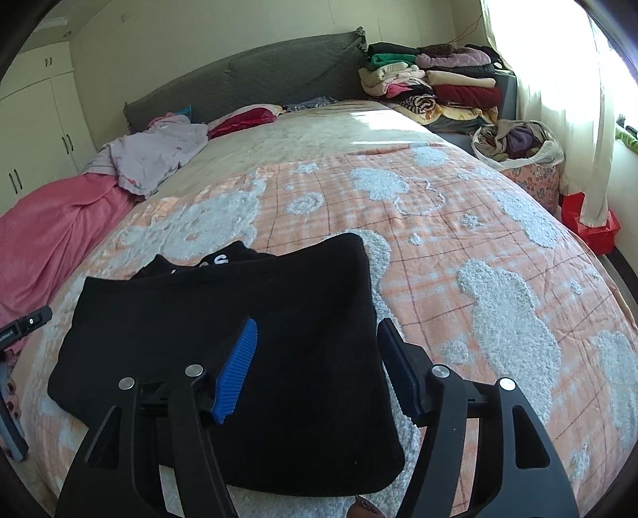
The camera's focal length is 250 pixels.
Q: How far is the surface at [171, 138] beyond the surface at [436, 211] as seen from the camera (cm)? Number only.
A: 75.4
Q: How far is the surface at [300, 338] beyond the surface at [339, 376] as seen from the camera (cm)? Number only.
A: 3.1
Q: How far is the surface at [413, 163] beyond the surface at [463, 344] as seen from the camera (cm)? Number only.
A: 28.4
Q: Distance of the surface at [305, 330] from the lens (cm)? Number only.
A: 18.1
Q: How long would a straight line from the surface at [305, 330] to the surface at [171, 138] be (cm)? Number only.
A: 140.2
